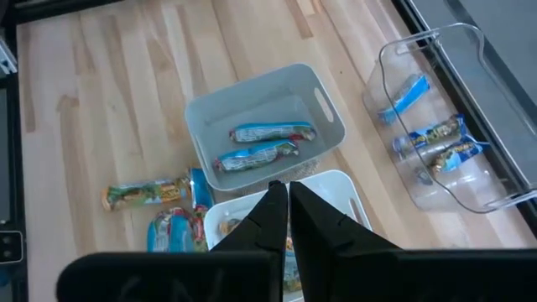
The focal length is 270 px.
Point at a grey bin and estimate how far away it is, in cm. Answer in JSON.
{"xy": [273, 97], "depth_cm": 45.3}
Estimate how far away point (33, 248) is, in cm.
39.2
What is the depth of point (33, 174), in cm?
42.7
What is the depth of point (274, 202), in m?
0.085
